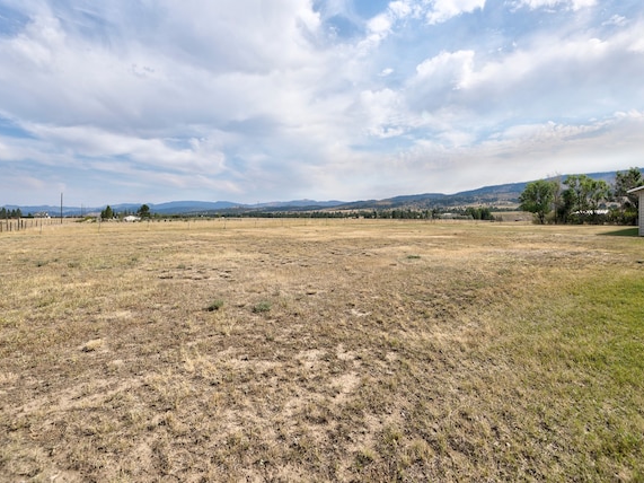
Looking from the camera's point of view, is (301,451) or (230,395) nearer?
(301,451)

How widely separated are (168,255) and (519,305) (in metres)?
16.5

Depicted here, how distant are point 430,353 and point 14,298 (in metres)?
10.8

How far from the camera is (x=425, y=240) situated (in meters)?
24.7

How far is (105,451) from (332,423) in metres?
2.33

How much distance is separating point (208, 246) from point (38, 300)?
14004 millimetres

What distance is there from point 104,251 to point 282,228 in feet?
102

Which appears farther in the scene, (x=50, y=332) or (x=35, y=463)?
(x=50, y=332)

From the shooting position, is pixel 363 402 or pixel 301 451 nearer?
pixel 301 451

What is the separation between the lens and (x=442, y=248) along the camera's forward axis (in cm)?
1924

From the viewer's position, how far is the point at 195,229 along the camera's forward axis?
4608 centimetres

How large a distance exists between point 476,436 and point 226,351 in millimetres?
3924

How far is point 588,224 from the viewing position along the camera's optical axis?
43.6 m

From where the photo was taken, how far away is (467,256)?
51.1 ft

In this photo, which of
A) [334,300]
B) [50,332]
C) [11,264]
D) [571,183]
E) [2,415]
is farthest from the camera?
[571,183]

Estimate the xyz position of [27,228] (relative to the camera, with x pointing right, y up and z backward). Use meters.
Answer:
(-43.73, 1.87, -44.93)

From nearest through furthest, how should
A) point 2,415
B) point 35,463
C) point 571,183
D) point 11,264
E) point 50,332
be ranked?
point 35,463 → point 2,415 → point 50,332 → point 11,264 → point 571,183

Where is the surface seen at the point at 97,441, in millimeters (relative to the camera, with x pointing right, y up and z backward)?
(-2355, -2102, -3183)

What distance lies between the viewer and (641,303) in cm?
705

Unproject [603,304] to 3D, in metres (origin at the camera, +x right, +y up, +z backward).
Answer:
(6.48, -1.45, -7.20)

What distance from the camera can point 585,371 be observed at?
440 cm

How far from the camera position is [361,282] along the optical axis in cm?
1049

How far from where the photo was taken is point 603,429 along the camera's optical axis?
10.6 feet
